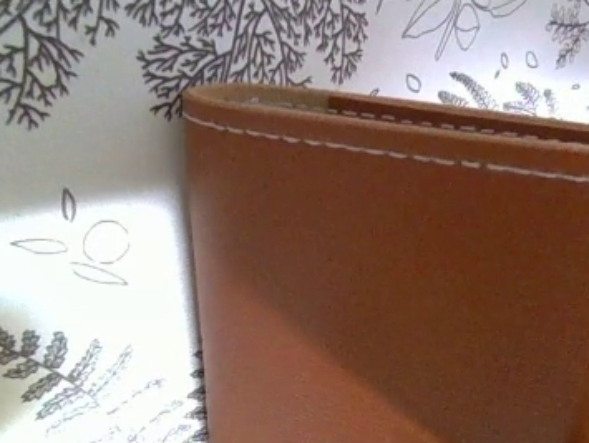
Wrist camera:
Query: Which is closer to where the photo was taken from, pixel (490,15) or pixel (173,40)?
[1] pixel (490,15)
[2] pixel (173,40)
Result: [2]
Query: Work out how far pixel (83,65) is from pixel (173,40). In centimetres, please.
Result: 1.4 cm
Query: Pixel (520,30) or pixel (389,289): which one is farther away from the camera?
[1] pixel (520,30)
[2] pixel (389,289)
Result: [1]
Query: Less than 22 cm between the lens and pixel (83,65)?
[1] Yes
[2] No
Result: [1]
